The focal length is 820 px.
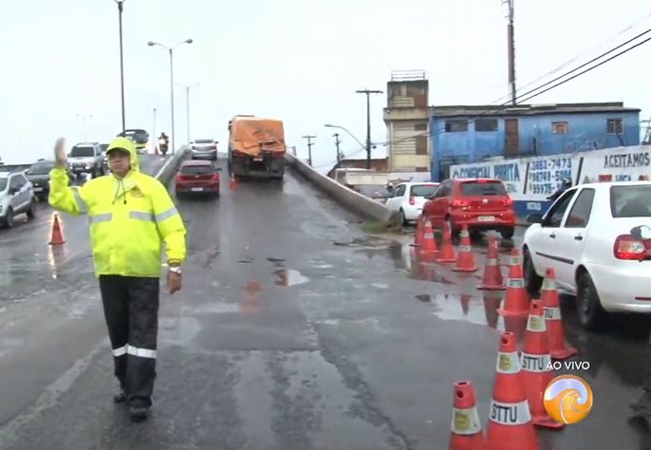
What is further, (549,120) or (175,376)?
(549,120)

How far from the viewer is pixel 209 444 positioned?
519cm

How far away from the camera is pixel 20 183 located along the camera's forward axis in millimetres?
28375

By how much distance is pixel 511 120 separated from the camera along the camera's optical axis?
6112 cm

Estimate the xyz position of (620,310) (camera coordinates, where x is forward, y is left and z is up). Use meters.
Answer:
(8.06, -2.90, -0.84)

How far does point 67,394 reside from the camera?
642 cm

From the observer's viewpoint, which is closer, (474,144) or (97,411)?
(97,411)

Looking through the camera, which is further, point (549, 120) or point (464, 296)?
point (549, 120)

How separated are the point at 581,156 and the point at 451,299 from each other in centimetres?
1534

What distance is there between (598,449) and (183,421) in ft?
8.98

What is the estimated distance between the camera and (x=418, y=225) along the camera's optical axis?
1967 cm

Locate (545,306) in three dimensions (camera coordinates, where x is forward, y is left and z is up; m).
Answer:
(7.41, -1.98, -0.73)

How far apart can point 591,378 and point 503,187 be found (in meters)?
15.2

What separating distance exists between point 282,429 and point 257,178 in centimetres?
3684

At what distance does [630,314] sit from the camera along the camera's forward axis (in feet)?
30.1

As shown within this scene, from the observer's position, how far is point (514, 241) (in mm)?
21359

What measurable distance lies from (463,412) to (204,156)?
4886 cm

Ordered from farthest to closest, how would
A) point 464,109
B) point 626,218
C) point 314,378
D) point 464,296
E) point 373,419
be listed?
point 464,109 > point 464,296 > point 626,218 > point 314,378 > point 373,419

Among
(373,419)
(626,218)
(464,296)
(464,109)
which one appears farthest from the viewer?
(464,109)

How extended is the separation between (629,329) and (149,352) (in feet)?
17.4

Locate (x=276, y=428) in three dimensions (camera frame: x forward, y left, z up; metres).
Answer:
(5.52, 0.33, -1.37)

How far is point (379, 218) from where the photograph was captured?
2677 centimetres

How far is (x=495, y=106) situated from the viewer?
6100cm
